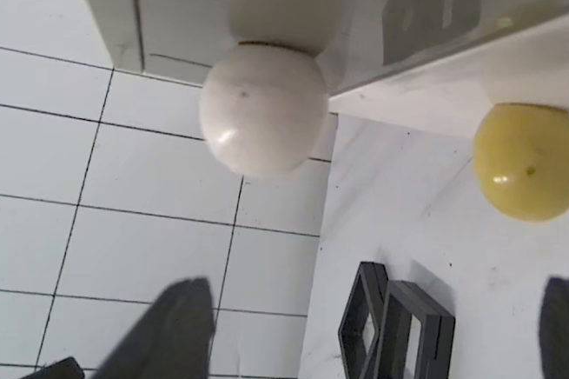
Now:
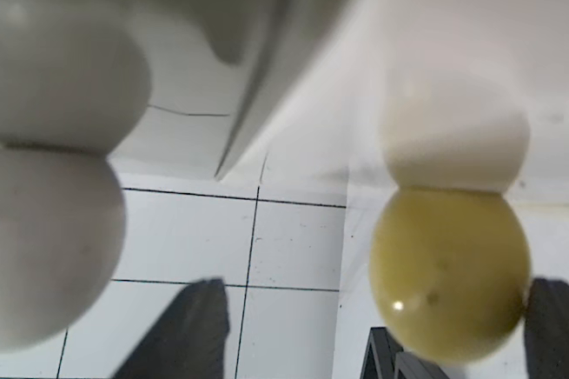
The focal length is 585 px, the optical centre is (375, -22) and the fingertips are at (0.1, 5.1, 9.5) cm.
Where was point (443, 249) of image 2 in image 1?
[538, 141]
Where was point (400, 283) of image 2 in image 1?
[502, 163]
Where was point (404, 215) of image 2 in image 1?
[505, 119]
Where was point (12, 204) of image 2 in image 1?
[282, 79]
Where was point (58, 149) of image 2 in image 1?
[294, 49]
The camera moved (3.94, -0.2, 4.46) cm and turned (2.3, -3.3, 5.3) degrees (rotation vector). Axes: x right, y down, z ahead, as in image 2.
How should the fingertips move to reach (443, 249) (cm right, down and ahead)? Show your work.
In image 1: (538, 141)
Lens distortion: small
Corrected for the turn = (538, 141) rotated by (-2.3, 3.3, -5.3) degrees = (593, 152)
Disparity in x = 593 - 443 = 150 px
Pixels from centre = 593 - 375 = 218 px
Depth = (focal length * move right - pixels from centre * move ahead) / disparity = (585 * 3.94 - 218 * 4.46) / 150 = (2304.9 - 972.28) / 150 = 1332.62 / 150 = 8.9 cm
Right of the camera: about 1.0 cm
Down from the camera: about 3.8 cm
From the fingertips = (right, down, depth) - fingertips = (1.0, 3.8, 8.9) - (0.1, 5.1, 9.5) = (0.9, -1.3, -0.6) cm
Is that point where the fingertips would close? maybe
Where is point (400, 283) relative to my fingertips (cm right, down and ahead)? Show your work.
In image 1: (502, 163)
Lens distortion: small
Corrected for the turn = (502, 163) rotated by (-2.3, 3.3, -5.3) degrees = (558, 178)
Disparity in x = 558 - 400 = 158 px
Pixels from centre = 558 - 375 = 183 px
Depth = (focal length * move right - pixels from centre * move ahead) / disparity = (585 * 3.94 - 183 * 4.46) / 158 = (2304.9 - 816.18) / 158 = 1488.72 / 158 = 9.4 cm
Right of the camera: about 0.4 cm
Down from the camera: about 4.6 cm
From the fingertips = (right, down, depth) - fingertips = (0.4, 4.6, 9.4) - (0.1, 5.1, 9.5) = (0.3, -0.5, -0.1) cm
Is that point where the fingertips would close? yes
